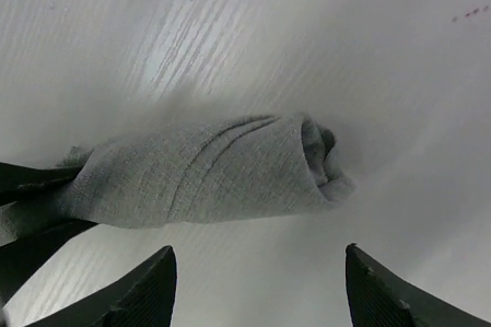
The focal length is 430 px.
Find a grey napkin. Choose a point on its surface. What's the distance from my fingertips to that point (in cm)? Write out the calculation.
Where the fingertips would meet: pixel (259, 250), depth ≈ 14.9 cm
Grey napkin: pixel (253, 166), depth ≈ 17.6 cm
Ahead = object depth - fingertip depth = 17.6 - 14.9 = 2.7 cm
Right of the fingertips ≈ -0.3 cm
Down from the fingertips ≈ -3.0 cm
Total distance = √(ahead² + right² + down²) = √(2.7² + (-0.3)² + (-3.0)²) = 4.0 cm
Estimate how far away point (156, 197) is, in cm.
18.8
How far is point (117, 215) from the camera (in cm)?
20.0
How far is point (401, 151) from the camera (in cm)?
19.7
